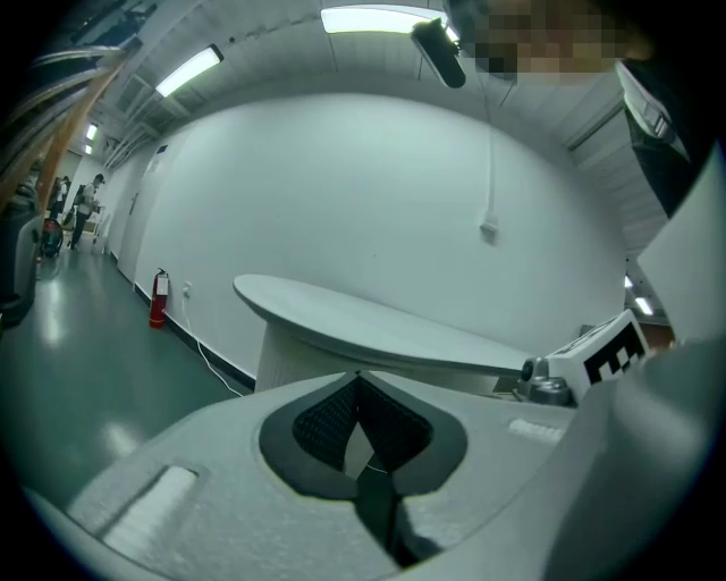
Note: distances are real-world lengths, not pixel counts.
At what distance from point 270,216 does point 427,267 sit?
89.2 centimetres

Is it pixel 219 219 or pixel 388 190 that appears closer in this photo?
pixel 388 190

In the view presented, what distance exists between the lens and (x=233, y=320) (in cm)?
88.4

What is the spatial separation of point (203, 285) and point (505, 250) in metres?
1.85

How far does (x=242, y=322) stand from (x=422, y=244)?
1079 millimetres

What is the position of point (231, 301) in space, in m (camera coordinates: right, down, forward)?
(-0.772, 0.082, 0.885)

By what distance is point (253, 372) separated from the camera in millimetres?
868

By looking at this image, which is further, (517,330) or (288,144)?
(288,144)

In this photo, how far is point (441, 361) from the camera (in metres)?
0.20

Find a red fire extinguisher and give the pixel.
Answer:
(158, 299)

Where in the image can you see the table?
(376,325)

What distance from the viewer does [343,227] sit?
82.5 cm

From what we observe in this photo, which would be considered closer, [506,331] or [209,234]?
[506,331]

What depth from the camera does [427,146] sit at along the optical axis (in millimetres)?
802

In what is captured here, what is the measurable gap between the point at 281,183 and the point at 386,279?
32.87 inches

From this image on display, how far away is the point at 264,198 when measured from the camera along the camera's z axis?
0.88 m

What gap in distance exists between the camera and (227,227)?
0.90 meters

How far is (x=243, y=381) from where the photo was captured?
0.86m

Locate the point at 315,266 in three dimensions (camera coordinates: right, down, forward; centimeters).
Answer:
(-22.3, -10.8, 83.2)
